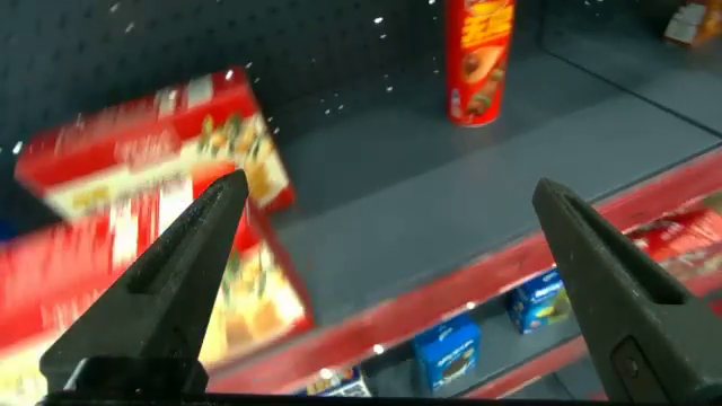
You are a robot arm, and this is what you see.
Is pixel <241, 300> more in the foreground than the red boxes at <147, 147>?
Yes.
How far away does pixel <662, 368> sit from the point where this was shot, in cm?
About 7.1 cm.
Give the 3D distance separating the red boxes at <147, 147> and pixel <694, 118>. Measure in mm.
About 572 mm.
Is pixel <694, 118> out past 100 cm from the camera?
No.
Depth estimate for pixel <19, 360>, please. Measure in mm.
About 215 mm.
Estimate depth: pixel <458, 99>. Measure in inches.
About 17.7 in.
